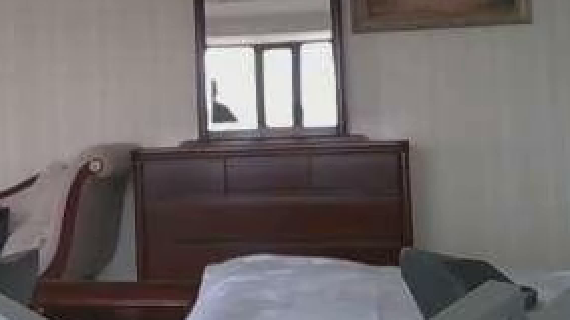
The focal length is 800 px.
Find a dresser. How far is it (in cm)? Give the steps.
Pixel: (329, 198)
Endpoints: (135, 214), (409, 203)
Size in the image = sqrt((409 - 135)^2 + (214 - 203)^2) = 274 px
True size ≈ 114.3 cm
Distance from the camera = focal length * true size / size in the image = 800 * 114.3 / 274 = 333.7 cm
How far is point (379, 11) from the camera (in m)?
3.751
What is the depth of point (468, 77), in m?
3.667
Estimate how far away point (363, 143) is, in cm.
327.5
